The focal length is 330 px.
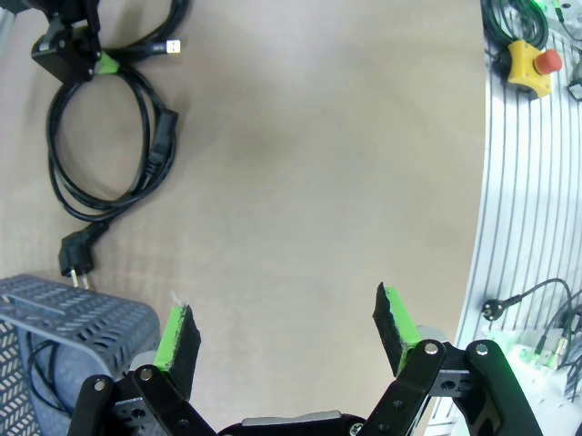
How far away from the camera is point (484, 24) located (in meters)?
0.42

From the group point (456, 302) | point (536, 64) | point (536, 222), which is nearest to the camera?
point (456, 302)

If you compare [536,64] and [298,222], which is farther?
[536,64]

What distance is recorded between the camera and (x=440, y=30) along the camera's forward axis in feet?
0.95

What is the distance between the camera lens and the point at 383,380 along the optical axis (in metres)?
0.31

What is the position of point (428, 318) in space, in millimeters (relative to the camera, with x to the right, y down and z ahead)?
(140, 98, 310)

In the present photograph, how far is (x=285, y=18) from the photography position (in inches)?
11.13

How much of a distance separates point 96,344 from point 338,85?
0.968 feet

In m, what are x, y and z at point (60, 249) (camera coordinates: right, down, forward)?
(-0.226, 0.026, 0.266)

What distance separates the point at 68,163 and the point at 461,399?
1.209 ft

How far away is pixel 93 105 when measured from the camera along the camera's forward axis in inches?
11.07

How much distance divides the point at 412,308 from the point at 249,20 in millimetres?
330

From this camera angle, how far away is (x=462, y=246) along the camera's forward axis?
12.07 inches

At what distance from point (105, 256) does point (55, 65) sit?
189 millimetres

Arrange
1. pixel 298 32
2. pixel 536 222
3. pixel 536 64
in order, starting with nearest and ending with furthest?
pixel 298 32 < pixel 536 64 < pixel 536 222

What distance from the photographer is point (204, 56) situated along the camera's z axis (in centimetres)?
28.3

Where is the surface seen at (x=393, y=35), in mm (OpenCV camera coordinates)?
(103, -191, 288)

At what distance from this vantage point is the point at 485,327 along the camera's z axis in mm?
462

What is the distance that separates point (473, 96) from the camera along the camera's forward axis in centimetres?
29.6

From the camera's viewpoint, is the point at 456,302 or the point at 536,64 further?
the point at 536,64

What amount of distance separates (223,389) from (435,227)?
27.0cm

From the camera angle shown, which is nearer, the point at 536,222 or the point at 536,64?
the point at 536,64

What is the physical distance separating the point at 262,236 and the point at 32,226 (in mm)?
263
